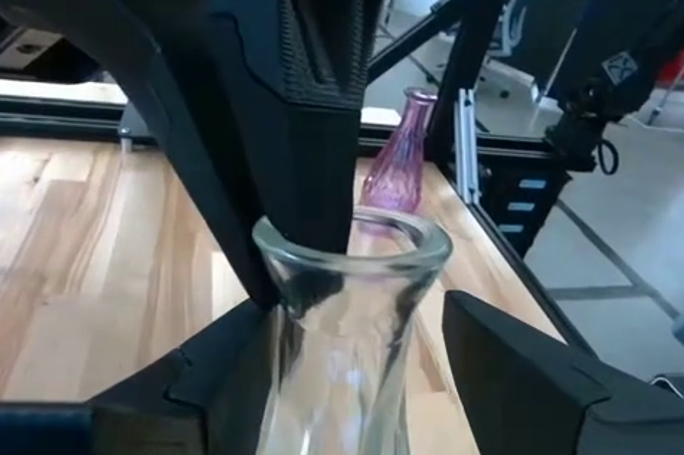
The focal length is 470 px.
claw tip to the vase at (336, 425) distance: 1.0 in
